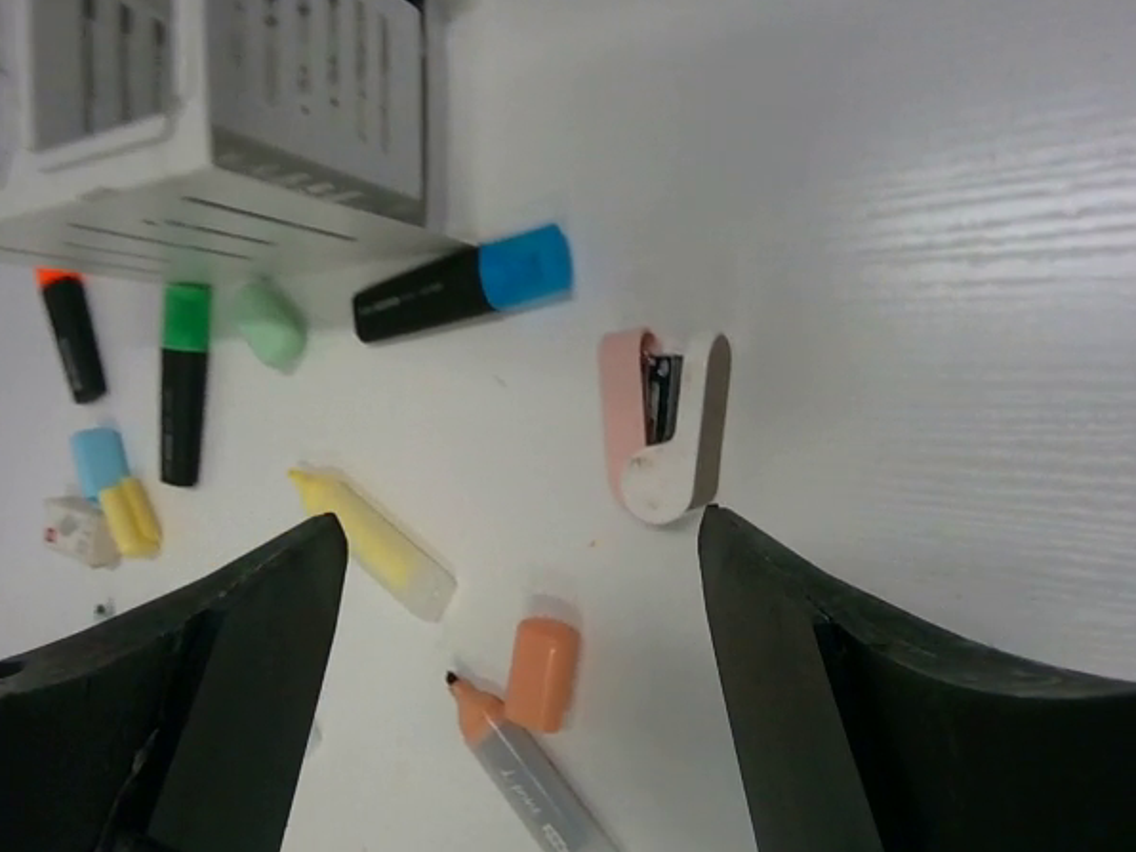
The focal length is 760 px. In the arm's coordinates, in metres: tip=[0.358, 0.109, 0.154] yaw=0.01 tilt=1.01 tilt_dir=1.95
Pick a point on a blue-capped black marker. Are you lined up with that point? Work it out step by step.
Blue-capped black marker: at (464, 288)
Going straight down, the gripper lands at: (718, 497)
Error right in the picture ~ -0.095 m
Error up in the picture ~ 0.081 m
Picture right, in the arm's axes = (cos(yaw), sin(yaw)) = (cos(0.01), sin(0.01)) = (1.000, 0.010)
Picture up, in the arm's axes = (-sin(yaw), cos(yaw)) = (-0.010, 1.000)
Move = error right * picture right + error up * picture up = -0.095 * (1.000, 0.010) + 0.081 * (-0.010, 1.000) = (-0.096, 0.080) m
Goal = tip + move = (0.358, 0.109) + (-0.096, 0.080) = (0.262, 0.189) m
Length of the move = sqrt((-0.096)**2 + 0.080**2) = 0.125 m
Lined up (within 0.02 m)? 0.125 >= 0.02, so no
